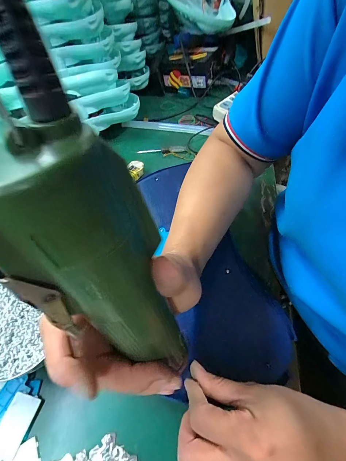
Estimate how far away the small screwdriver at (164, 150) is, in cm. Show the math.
Edge pixels: (137, 153), (186, 148)
Physical size across the line of sight ≈ 11.9 cm
Size in the image = √((186 − 137)² + (153 − 148)²) = 49 px
Focal length ≈ 240 px
Distance from the camera = focal length × physical size ÷ size in the image = 240 × 11.9 ÷ 49 = 58.3 cm
